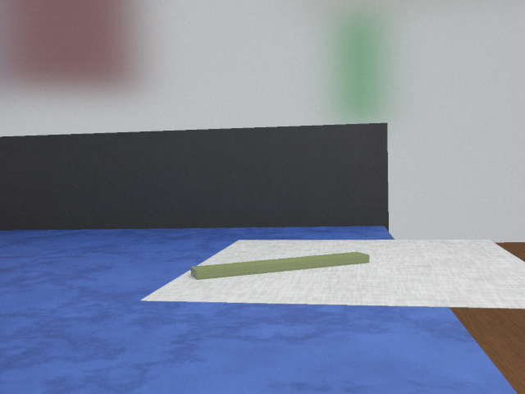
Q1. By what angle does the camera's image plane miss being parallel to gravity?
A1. 3°

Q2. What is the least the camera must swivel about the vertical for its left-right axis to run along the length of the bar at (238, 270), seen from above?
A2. 20°

